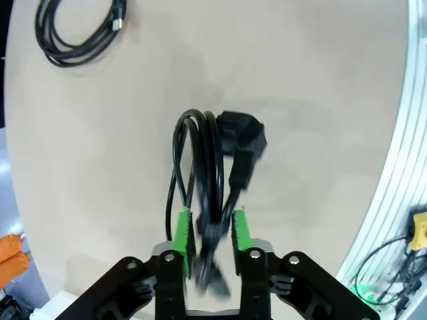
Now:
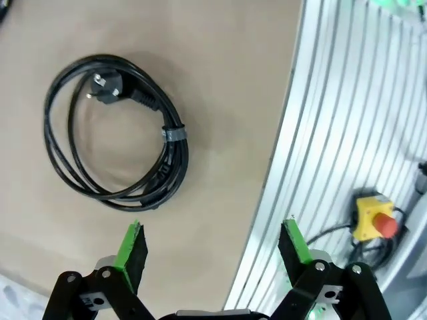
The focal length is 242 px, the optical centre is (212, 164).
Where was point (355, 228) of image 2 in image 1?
[411, 239]
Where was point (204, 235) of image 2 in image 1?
[316, 254]
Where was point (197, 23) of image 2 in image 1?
[333, 82]
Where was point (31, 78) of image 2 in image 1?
[161, 113]
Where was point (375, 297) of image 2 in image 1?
on the gripper
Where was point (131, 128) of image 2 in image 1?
[273, 168]
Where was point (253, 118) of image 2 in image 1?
[367, 161]
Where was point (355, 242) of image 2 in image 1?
[408, 251]
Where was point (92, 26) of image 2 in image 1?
[237, 71]
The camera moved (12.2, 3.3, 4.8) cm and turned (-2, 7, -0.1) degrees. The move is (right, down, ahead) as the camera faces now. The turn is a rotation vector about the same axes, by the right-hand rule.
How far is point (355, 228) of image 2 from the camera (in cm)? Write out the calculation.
In image 1: (411, 239)
Lens distortion: too large to triangulate
Estimated depth ~ 41.6 cm
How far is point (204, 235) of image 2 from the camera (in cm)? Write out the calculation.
In image 1: (316, 254)
Lens distortion: too large to triangulate
Estimated depth ~ 28.5 cm
